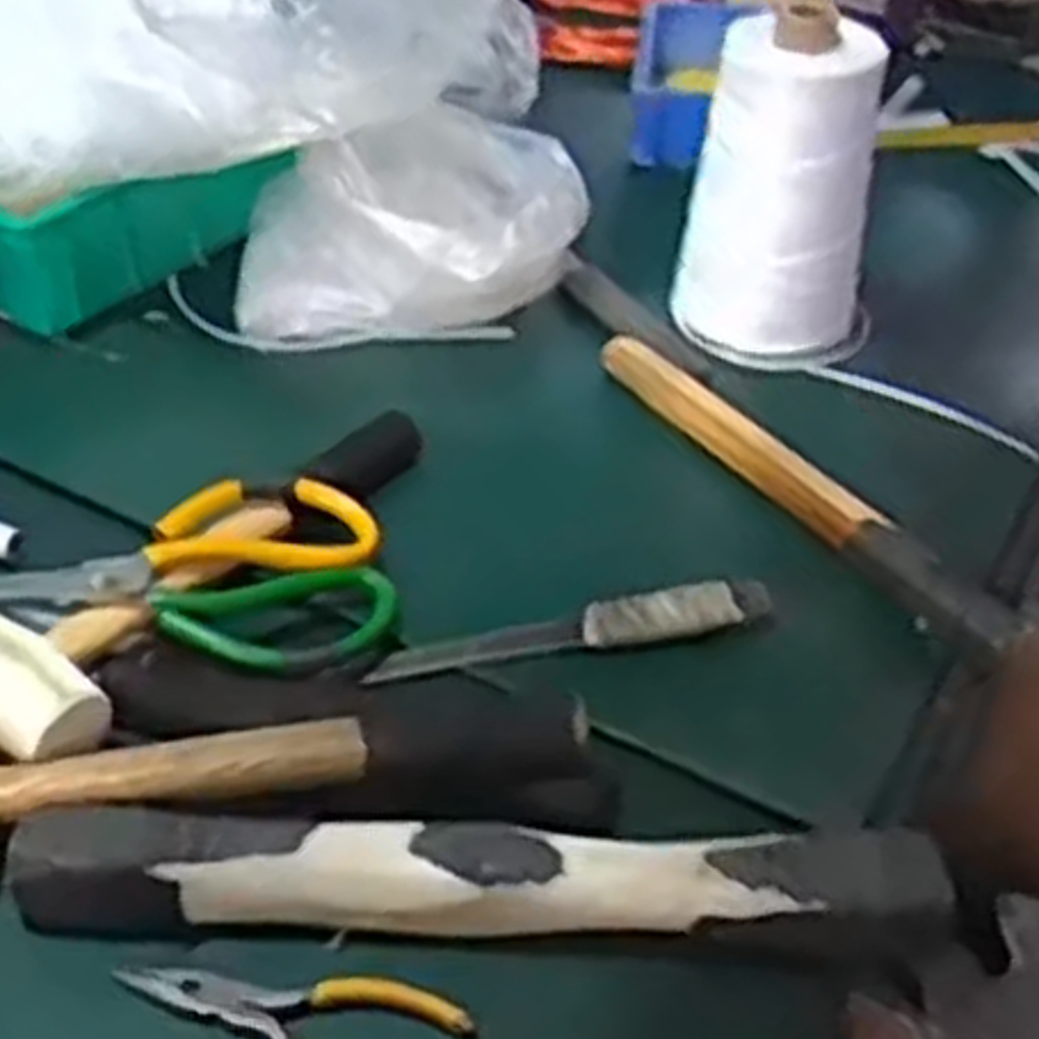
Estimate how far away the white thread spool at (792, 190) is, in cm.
82.3
